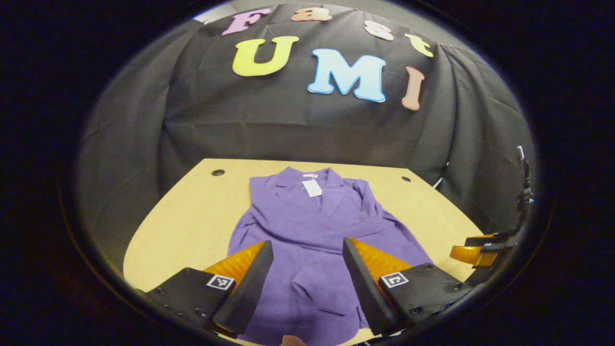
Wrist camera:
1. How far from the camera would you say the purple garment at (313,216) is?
approx. 37.3 cm
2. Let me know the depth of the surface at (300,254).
approx. 27.0 cm
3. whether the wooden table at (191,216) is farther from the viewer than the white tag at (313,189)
no
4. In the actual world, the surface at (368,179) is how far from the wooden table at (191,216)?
approx. 70.0 cm
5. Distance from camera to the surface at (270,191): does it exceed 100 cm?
no
